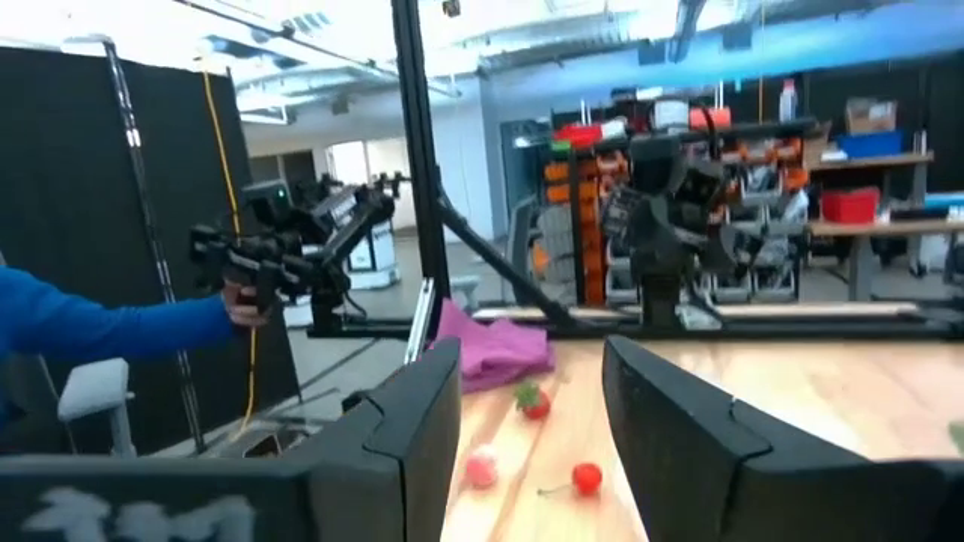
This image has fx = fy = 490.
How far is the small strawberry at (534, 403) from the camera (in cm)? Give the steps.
Physical size ~ 4.5 cm
Endpoints: (516, 388), (547, 414)
Apparent size = sqrt((547 - 516)**2 + (414 - 388)**2) = 40 px
Distance = focal length * physical size / apparent size = 490 * 4.5 / 40 = 55.1 cm
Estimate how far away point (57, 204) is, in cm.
184.0
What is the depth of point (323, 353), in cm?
360.3
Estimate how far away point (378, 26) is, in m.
4.573
